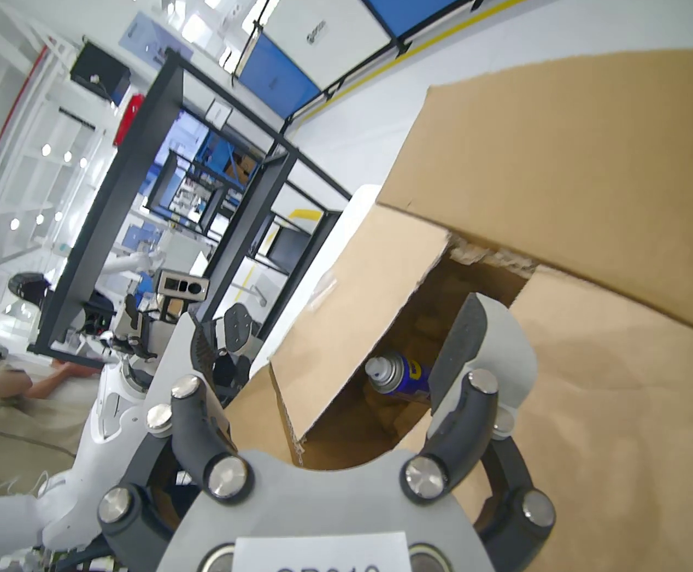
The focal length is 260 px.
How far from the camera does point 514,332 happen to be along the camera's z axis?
80 mm

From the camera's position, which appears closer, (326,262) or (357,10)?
(326,262)

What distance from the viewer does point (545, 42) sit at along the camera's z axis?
3.789ft

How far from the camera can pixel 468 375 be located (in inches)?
2.89

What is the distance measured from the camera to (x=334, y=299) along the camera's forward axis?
274 millimetres

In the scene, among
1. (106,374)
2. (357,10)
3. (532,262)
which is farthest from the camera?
(357,10)

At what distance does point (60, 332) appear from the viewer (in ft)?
2.079

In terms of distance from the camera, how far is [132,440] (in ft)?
1.158

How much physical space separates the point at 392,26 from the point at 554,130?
8.970ft

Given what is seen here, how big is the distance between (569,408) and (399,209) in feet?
0.623

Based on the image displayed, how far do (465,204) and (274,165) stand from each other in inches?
30.51

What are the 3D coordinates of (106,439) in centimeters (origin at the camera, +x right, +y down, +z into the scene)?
(-32.9, 21.2, 33.8)

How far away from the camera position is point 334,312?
0.266 meters

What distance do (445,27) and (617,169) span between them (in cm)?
258.7

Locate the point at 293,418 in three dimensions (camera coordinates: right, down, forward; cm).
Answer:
(-5.2, 12.7, 25.0)

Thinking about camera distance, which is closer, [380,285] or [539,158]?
[539,158]

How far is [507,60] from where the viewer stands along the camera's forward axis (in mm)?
1287

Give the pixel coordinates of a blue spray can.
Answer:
[393,374]
